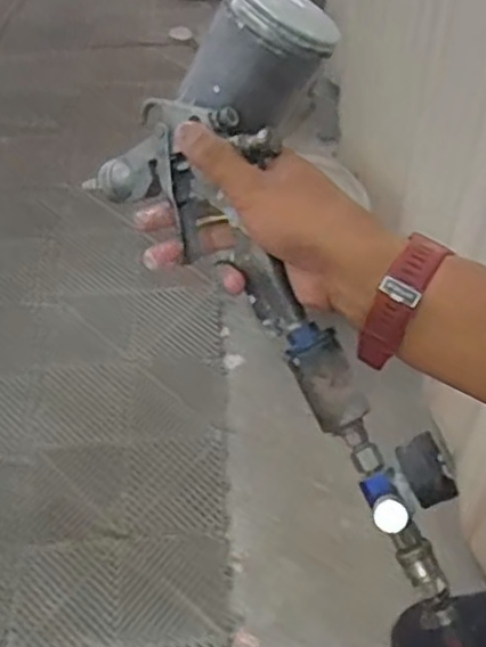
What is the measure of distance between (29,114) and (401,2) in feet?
3.815

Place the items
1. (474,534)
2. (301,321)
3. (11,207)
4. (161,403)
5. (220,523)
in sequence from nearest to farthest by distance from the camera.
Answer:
1. (301,321)
2. (474,534)
3. (220,523)
4. (161,403)
5. (11,207)

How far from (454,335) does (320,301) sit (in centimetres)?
8.4

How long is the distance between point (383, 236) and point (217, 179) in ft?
0.349

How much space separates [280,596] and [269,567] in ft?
0.185

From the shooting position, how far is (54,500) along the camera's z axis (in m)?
1.584

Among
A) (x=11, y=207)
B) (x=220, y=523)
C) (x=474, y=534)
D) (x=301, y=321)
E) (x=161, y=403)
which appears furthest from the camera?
(x=11, y=207)

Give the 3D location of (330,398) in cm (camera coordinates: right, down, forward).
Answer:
(5.2, 4.4, 45.6)

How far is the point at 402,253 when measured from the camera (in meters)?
0.415

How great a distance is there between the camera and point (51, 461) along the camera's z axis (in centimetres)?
162.4

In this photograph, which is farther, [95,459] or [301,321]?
[95,459]

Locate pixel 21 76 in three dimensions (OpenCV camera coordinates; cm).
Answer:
(-62.4, -69.7, 215.2)

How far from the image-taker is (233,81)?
0.480 meters

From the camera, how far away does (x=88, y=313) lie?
1834 millimetres

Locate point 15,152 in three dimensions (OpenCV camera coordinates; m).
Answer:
(-0.639, -0.485, 2.162)

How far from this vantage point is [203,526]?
1.539 meters

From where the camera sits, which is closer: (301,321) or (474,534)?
(301,321)

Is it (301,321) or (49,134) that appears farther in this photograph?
(49,134)

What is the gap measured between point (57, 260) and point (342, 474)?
87.4 cm

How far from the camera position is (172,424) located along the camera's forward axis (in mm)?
1671

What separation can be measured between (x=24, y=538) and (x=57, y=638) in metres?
0.207

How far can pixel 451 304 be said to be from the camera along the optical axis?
400 millimetres

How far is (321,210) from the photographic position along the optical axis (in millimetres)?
422
